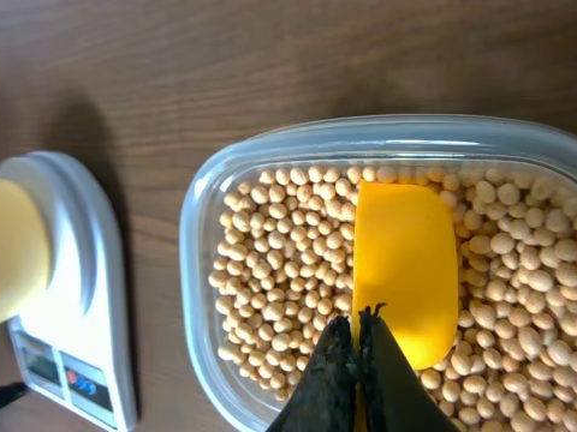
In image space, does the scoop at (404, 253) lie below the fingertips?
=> No.
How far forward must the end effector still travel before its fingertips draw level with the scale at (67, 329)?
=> 16.4 cm.
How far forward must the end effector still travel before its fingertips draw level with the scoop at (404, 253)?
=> 2.6 cm.
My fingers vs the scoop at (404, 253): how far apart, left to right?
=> 1.8 cm right.
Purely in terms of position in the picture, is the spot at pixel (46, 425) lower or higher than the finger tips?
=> Lower.
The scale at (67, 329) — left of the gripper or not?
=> Yes.
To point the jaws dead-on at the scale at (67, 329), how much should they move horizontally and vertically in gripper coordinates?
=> 21.7 cm left, 13.7 cm down.
